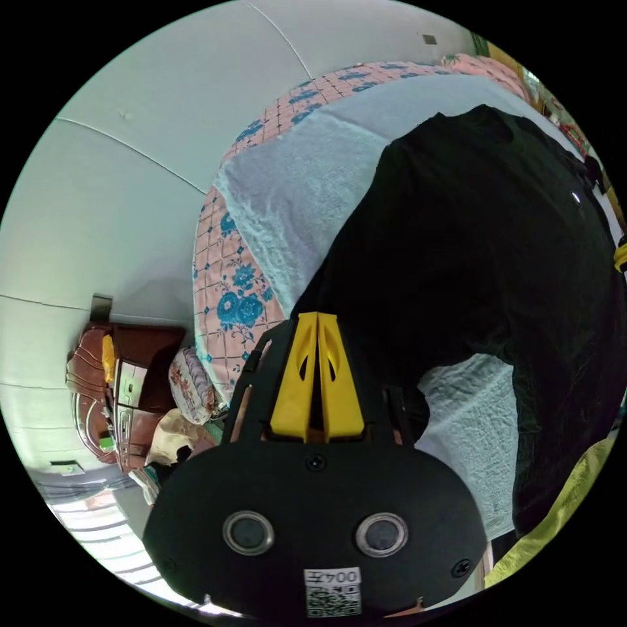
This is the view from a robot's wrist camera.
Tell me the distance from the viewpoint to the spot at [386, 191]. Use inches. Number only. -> 8.9
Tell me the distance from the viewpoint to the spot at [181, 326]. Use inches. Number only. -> 45.5
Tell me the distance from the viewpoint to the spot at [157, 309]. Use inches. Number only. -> 36.2
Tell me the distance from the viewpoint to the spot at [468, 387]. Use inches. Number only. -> 7.6
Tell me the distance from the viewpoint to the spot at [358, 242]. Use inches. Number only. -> 9.9
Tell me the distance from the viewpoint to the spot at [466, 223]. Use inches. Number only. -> 7.1
